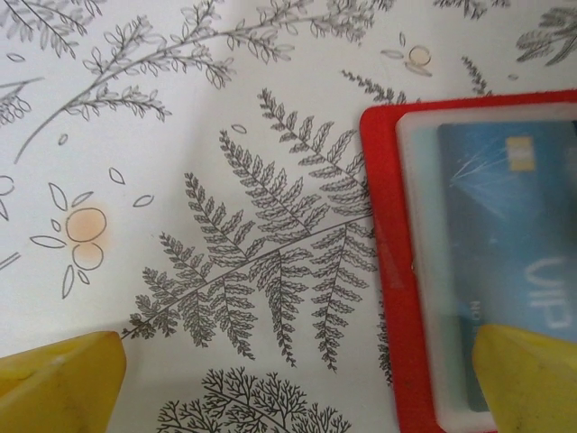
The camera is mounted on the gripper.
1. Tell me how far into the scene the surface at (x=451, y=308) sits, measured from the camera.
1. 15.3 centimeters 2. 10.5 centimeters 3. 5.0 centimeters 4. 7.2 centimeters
2.
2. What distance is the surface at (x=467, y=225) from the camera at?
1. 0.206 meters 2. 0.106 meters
2.
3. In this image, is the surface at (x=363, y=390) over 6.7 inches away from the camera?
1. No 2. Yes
1.
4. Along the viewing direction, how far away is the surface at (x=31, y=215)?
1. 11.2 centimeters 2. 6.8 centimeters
1.
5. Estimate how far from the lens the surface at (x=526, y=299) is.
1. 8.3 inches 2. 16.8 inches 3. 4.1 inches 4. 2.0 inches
3.
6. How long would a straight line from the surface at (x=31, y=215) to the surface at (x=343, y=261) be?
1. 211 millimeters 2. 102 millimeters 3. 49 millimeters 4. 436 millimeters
2.
